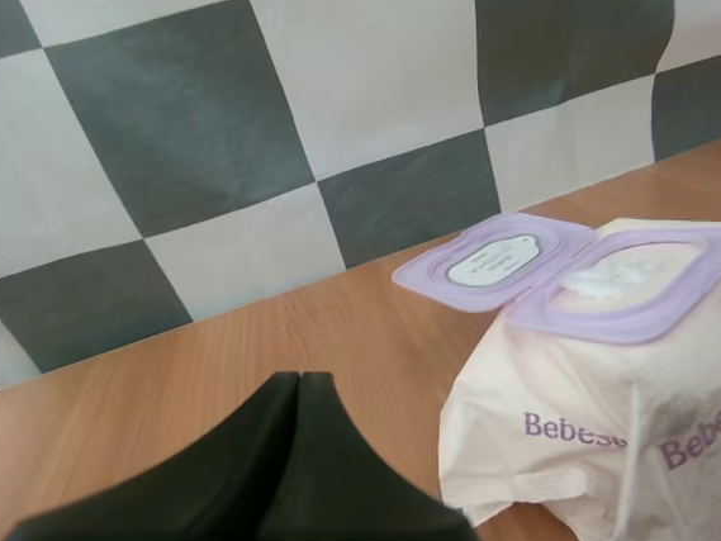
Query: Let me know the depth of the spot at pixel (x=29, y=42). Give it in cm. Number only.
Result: 33.5
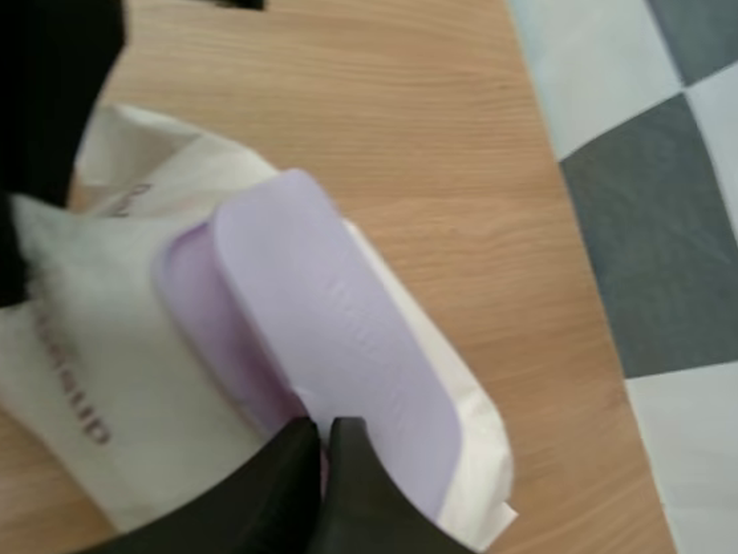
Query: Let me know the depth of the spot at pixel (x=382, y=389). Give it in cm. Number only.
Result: 13.4
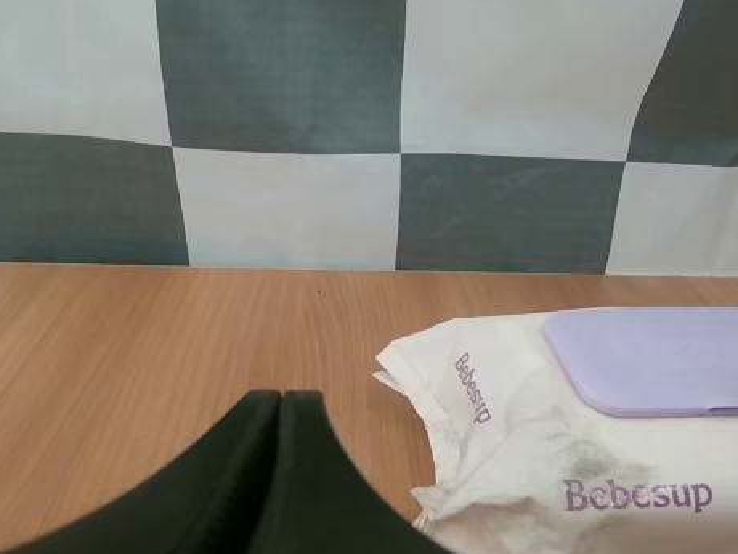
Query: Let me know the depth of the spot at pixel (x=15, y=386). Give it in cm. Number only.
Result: 33.9
